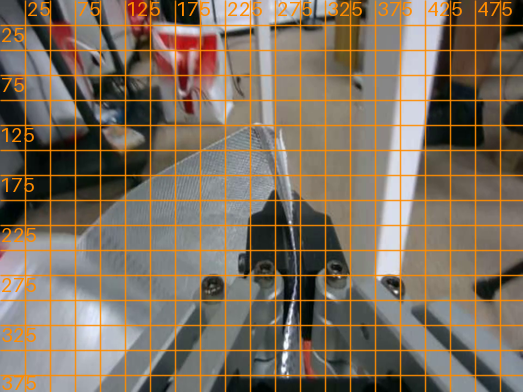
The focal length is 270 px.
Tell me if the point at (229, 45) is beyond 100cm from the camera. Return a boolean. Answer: true
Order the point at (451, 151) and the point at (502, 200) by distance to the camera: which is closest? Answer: the point at (502, 200)
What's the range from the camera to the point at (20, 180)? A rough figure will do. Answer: approx. 84cm
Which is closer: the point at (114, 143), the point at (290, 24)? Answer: the point at (114, 143)
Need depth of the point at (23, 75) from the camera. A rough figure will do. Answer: approx. 82cm
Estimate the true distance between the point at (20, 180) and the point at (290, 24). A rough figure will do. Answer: approx. 255cm
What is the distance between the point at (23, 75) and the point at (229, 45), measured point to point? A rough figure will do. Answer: approx. 179cm
